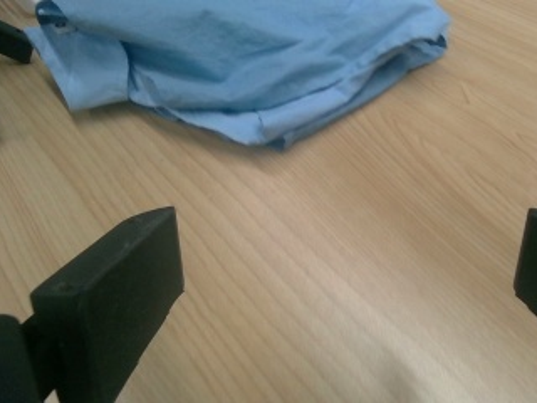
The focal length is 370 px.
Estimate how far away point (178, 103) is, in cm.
21.7
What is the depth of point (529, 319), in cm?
16.8
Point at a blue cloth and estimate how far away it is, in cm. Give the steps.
Location: (254, 69)
Edges: (52, 73), (403, 73)
Apparent size = 403 - 52 = 351 px
Actual size: about 23.6 cm
Depth = focal length * actual size / apparent size = 370 * 23.6 / 351 = 24.9 cm
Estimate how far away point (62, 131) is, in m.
0.239
